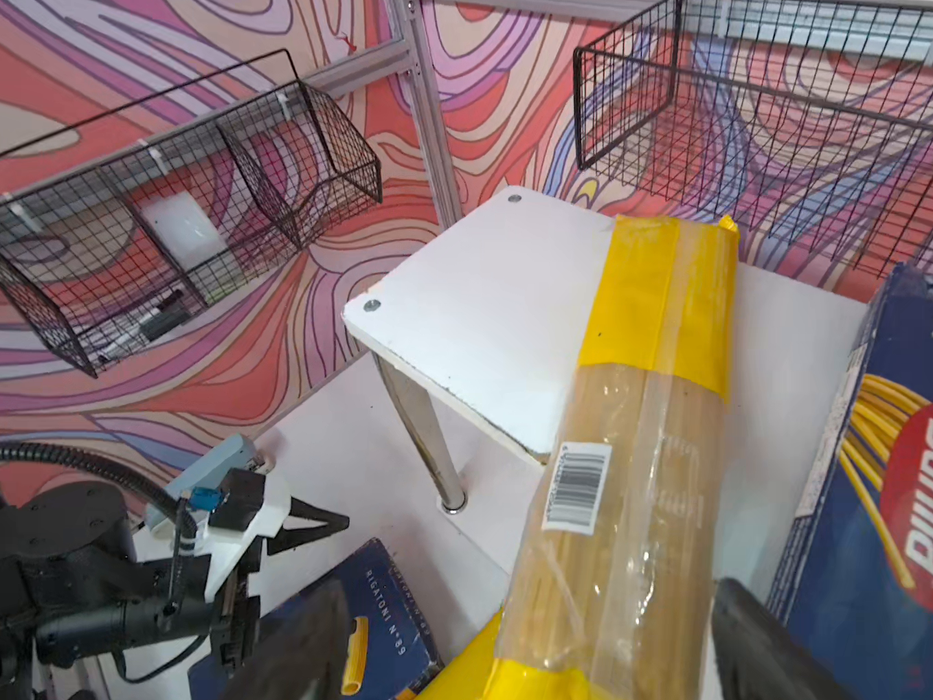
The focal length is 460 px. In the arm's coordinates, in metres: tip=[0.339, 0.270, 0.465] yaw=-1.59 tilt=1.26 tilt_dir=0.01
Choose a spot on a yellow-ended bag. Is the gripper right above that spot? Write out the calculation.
Yellow-ended bag: pixel (600, 637)
Spot straight below the gripper: (539, 696)
Offset right in the image ~ 0.022 m
Offset up in the image ~ 0.014 m
Image right, in the arm's axes = (cos(yaw), sin(yaw)) = (cos(-1.59), sin(-1.59)) = (-0.019, -1.000)
Image up, in the arm's axes = (-sin(yaw), cos(yaw)) = (1.000, -0.019)
Move = offset right * image right + offset up * image up = 0.022 * (-0.019, -1.000) + 0.014 * (1.000, -0.019) = (0.014, -0.022) m
Target = tip + move = (0.339, 0.270) + (0.014, -0.022) = (0.353, 0.248) m
Distance to move = sqrt(0.014**2 + (-0.022)**2) = 0.026 m
Lined up (within 0.02 m)? 0.026 >= 0.02, so no
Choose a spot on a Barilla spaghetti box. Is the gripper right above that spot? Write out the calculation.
Barilla spaghetti box: pixel (916, 591)
Spot straight below the gripper: (539, 696)
Offset right in the image ~ 0.123 m
Offset up in the image ~ 0.019 m
Image right, in the arm's axes = (cos(yaw), sin(yaw)) = (cos(-1.59), sin(-1.59)) = (-0.019, -1.000)
Image up, in the arm's axes = (-sin(yaw), cos(yaw)) = (1.000, -0.019)
Move = offset right * image right + offset up * image up = 0.123 * (-0.019, -1.000) + 0.019 * (1.000, -0.019) = (0.017, -0.123) m
Target = tip + move = (0.339, 0.270) + (0.017, -0.123) = (0.356, 0.147) m
Distance to move = sqrt(0.017**2 + (-0.123)**2) = 0.124 m
Lined up (within 0.02 m)? 0.124 >= 0.02, so no
